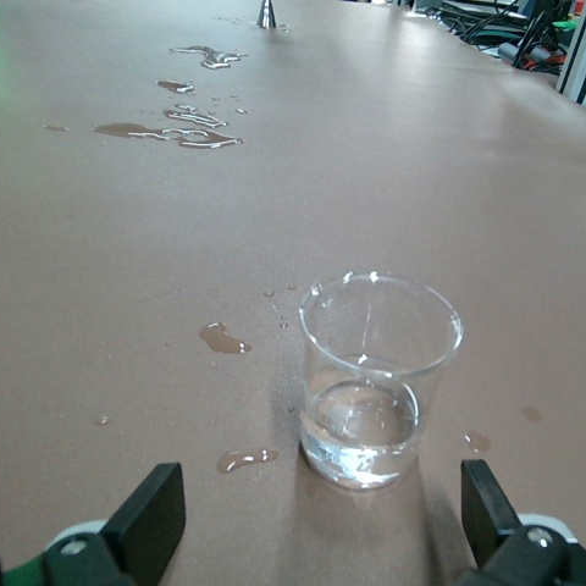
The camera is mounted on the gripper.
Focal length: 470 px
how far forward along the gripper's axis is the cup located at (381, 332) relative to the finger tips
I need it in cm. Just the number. 7.5
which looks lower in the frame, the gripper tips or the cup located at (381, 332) the gripper tips
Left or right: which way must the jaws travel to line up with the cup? right
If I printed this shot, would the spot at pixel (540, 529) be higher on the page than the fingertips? no
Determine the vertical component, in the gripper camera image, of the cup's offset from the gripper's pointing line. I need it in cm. up: 3.3
